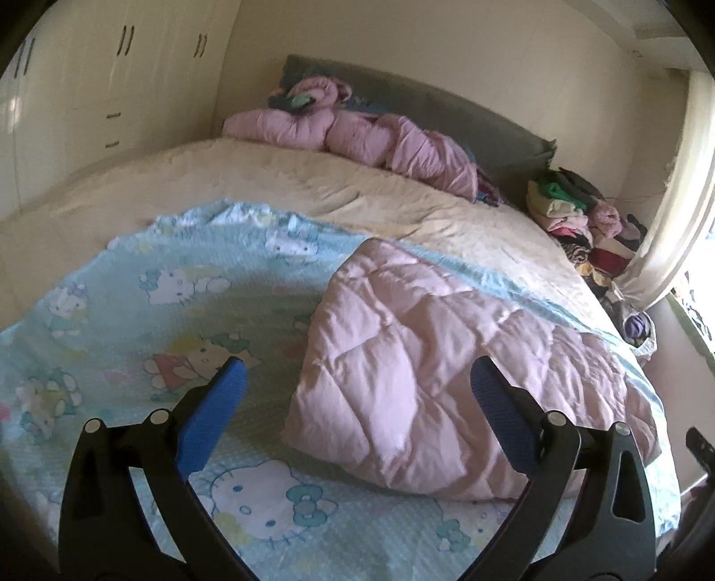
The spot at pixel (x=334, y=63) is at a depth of 1586mm.
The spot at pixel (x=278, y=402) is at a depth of 244mm.
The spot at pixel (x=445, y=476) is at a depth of 152mm.
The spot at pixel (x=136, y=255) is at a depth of 340mm.
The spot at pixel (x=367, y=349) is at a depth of 183mm.
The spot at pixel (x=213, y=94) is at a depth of 1852mm.
